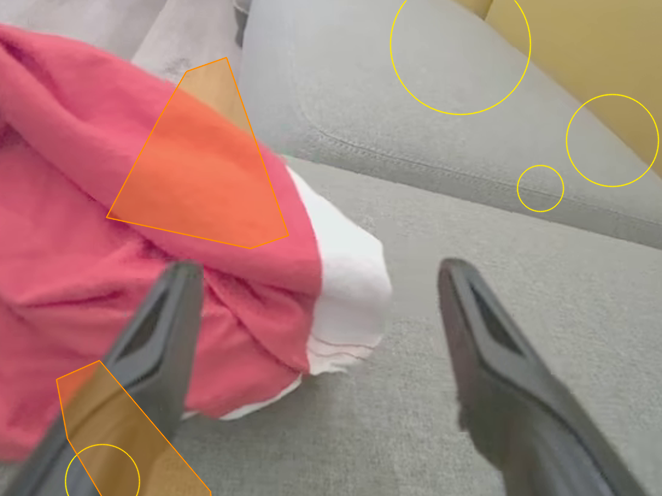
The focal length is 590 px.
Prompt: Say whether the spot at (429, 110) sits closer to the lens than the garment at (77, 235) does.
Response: No.

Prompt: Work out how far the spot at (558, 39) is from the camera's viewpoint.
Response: Around 122.5 centimetres.

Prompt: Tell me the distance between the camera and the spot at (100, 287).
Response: Around 17.3 centimetres.

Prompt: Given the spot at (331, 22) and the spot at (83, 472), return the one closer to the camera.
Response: The spot at (83, 472).

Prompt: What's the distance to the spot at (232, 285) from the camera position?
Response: Around 19.4 centimetres.

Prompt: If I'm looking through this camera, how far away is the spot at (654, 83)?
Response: Around 93.0 centimetres.

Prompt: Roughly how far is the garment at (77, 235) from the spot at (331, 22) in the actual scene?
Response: Around 78.5 centimetres.

